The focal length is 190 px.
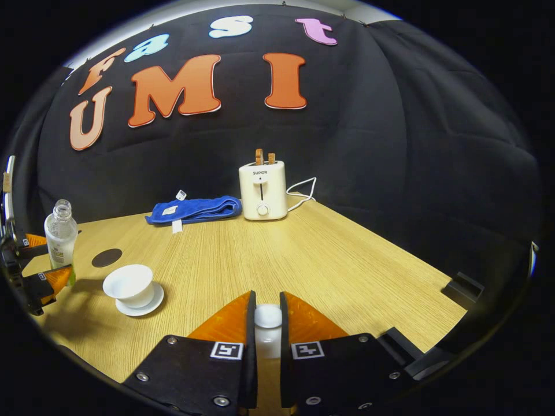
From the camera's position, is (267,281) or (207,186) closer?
(267,281)

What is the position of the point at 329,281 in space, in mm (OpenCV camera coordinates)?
(83, 128, 260)

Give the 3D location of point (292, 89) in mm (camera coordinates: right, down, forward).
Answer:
(75, -570, 626)

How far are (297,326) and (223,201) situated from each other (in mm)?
529

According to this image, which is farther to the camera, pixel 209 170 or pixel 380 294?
pixel 209 170

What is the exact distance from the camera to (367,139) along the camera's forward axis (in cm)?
70.9

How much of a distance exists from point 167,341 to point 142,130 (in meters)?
0.787

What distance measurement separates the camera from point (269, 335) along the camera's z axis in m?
0.091

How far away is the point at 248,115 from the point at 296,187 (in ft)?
1.359

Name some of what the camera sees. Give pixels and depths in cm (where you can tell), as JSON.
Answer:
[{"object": "white teacup lid", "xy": [267, 318], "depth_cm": 10.4}, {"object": "folded blue towel", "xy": [194, 210], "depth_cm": 56.1}, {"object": "dark round coaster", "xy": [106, 257]}, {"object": "wooden table", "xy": [298, 254], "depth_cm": 34.7}, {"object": "bottle", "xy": [60, 237]}, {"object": "cream toaster", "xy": [262, 189], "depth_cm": 50.4}]

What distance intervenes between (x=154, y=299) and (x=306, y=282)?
230 mm

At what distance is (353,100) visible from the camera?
687 mm

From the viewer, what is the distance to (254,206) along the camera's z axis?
0.518 meters

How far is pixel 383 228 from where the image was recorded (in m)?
0.757

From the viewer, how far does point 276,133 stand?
2.308 feet

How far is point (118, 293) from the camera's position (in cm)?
15.1

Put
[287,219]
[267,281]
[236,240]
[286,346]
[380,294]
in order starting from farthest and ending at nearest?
[287,219] > [236,240] > [267,281] > [380,294] > [286,346]

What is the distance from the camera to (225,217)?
572 mm
